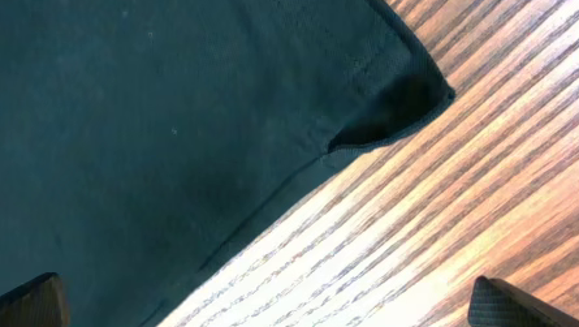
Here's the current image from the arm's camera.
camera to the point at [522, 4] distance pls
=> 134 mm
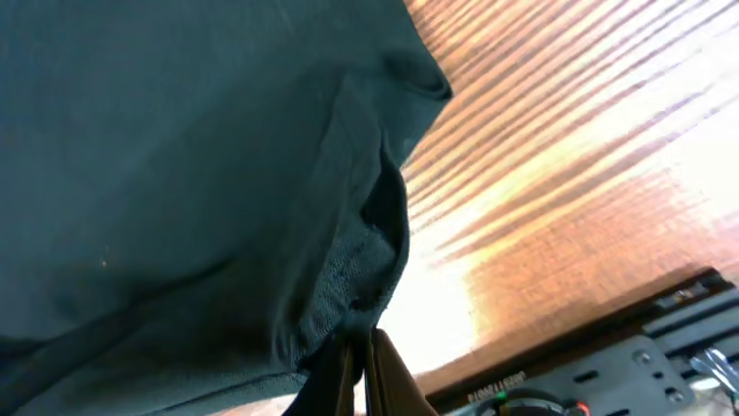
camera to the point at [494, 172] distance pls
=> 218 mm
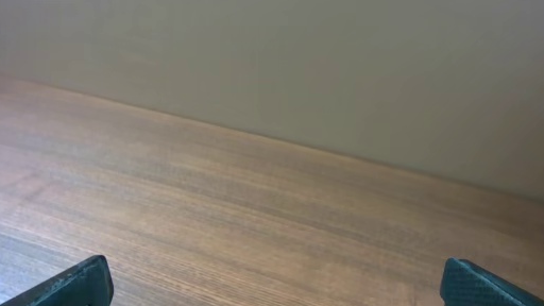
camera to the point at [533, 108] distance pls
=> 494 mm
